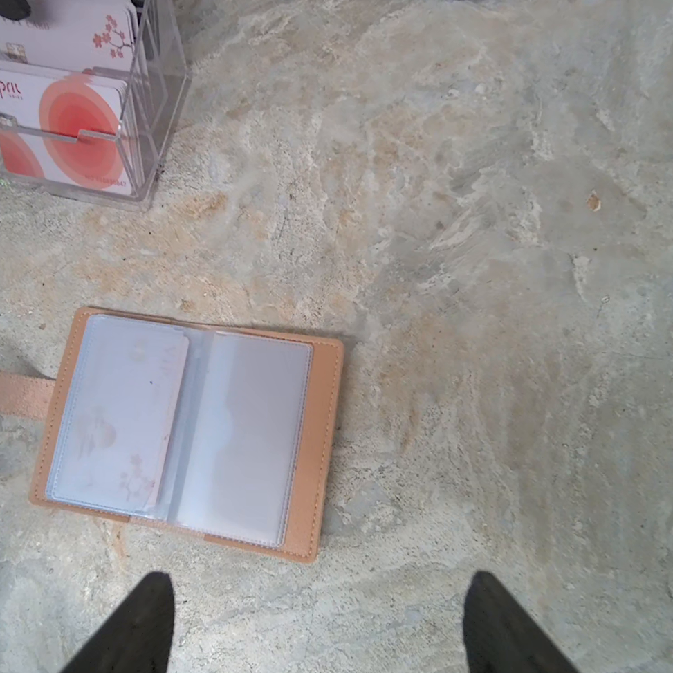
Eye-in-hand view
What two moves in the plane at right angles to the fingers would put the TCP in line with the pink VIP card seen at (77,32) (inches)? Roughly is fine.
Answer: 5 inches to the left and 4 inches up
How far does the arm still need to advance before the fingertips are even with the pink VIP card seen at (77,32) (inches)? Roughly is fine.
Answer: 9 inches
Whether the tan card holder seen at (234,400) is to the gripper's right. (Y/N)
Answer: N
How far must the jaws travel forward to reach the level of the tan card holder (inches)? Roughly is fine.
Answer: 6 inches
